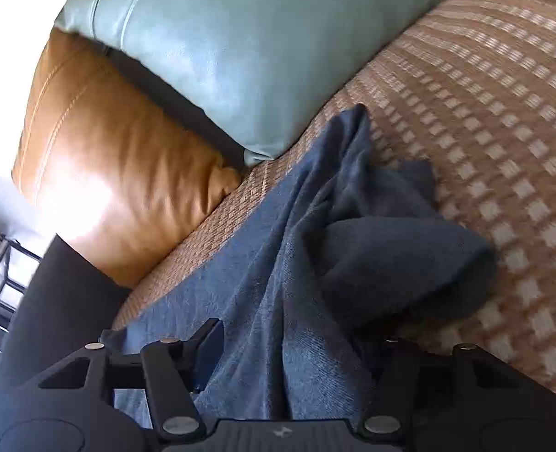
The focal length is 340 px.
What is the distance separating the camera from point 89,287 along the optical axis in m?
0.730

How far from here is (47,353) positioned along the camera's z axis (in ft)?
1.924

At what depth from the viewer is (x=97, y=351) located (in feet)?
0.267

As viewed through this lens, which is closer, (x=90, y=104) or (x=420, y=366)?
(x=420, y=366)

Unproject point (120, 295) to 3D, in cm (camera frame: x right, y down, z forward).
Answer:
(-39.0, 16.5, 76.7)

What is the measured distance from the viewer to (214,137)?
47.4cm

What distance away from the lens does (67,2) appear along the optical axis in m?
0.330

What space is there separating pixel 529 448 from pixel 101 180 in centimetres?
55.3

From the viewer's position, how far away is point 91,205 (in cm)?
51.5

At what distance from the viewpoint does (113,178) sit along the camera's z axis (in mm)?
470

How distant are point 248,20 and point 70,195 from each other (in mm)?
419

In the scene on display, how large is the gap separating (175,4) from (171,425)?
1.303 feet

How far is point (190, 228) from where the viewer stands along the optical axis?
19.94 inches

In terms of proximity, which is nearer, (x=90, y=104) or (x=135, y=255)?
(x=90, y=104)

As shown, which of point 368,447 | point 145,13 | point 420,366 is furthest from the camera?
point 145,13

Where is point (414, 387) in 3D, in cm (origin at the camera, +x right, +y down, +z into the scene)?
(3.2, 3.7, 6.8)

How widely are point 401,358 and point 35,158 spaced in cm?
63.8

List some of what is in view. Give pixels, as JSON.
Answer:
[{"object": "rumpled sleeve", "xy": [402, 262]}]
